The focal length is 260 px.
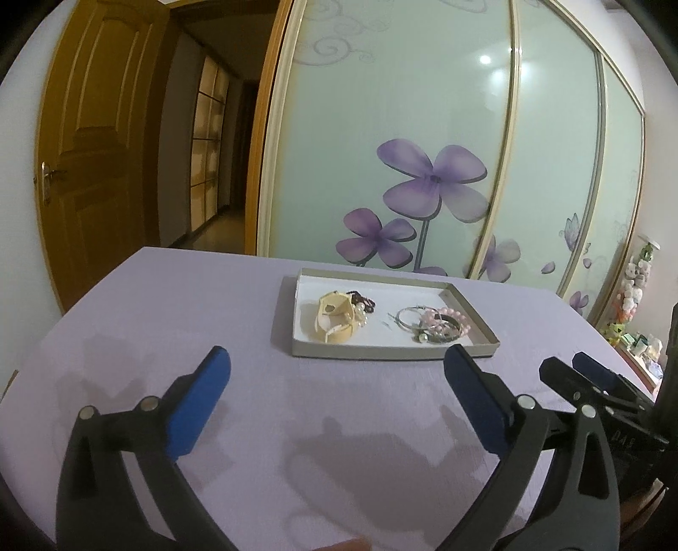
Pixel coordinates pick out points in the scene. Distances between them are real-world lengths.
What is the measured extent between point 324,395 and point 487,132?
95.8cm

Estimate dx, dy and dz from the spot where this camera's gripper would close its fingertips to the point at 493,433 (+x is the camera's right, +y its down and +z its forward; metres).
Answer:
(0.050, 0.016, -0.069)

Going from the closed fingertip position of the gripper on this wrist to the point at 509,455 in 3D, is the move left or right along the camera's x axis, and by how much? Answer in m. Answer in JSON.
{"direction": "right", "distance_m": 0.045}

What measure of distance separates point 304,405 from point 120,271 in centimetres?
42.9

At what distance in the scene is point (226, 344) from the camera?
0.29 metres

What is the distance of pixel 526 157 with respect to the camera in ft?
2.52

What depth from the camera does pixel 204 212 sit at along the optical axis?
2.79 metres

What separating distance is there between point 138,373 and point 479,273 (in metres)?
1.17

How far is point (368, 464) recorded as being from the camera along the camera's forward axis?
181 millimetres

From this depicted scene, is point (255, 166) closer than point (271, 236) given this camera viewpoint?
Yes

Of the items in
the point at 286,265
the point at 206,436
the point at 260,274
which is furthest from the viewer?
the point at 286,265

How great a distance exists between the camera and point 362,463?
18.2cm

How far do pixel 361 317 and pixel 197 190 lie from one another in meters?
2.76

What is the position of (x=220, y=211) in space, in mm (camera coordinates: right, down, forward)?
(-1676, -919, 3345)

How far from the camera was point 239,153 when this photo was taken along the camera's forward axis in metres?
3.28

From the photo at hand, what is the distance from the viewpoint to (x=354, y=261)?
2.976 feet

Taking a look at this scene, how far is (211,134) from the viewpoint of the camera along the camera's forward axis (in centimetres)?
246.9

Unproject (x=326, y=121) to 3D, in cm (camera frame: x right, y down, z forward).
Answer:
(-3.6, -46.7, 68.2)

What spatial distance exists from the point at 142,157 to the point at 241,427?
5.640 feet

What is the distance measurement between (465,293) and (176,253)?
625 mm

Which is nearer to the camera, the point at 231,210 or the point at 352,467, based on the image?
the point at 352,467

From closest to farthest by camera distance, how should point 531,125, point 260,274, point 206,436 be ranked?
1. point 206,436
2. point 260,274
3. point 531,125

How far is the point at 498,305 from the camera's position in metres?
0.48

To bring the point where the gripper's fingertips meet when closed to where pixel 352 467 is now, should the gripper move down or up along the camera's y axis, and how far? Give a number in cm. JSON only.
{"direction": "down", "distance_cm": 12.7}

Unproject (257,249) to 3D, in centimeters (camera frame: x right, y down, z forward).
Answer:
(-26.7, -9.0, 83.3)

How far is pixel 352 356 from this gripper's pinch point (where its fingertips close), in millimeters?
175

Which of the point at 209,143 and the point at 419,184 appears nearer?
the point at 419,184
